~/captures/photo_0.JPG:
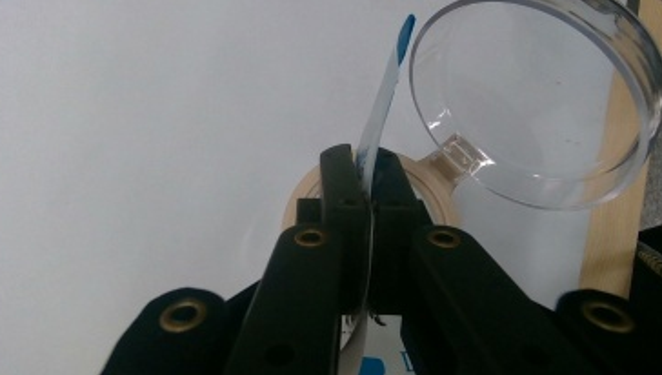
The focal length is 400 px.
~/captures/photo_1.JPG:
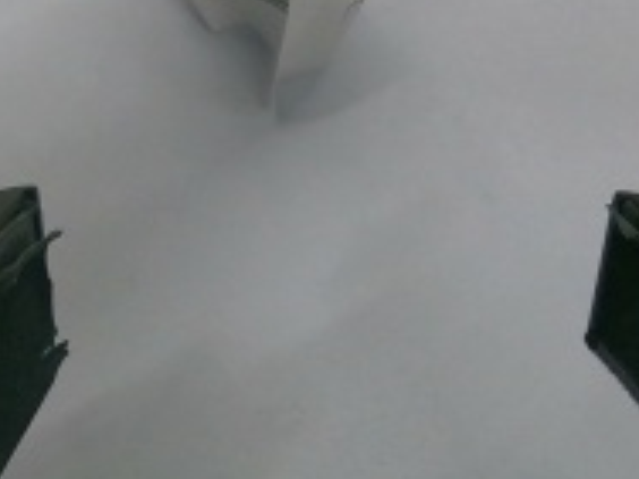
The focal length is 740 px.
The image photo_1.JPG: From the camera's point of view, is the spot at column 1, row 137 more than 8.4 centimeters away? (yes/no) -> Yes.
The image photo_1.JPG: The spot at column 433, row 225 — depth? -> 16.4 centimeters.
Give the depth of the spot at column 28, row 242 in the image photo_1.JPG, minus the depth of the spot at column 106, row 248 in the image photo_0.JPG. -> -17.5 centimeters.
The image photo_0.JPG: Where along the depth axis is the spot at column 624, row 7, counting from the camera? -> 10.0 centimeters.
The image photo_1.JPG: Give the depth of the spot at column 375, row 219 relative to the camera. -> 16.1 centimeters.
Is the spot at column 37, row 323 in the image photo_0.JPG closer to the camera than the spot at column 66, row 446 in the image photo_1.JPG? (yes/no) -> No.
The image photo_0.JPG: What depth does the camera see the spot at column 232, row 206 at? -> 27.3 centimeters.
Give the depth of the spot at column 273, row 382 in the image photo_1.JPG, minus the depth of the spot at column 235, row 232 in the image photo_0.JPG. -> -13.3 centimeters.
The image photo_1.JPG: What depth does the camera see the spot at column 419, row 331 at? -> 14.8 centimeters.
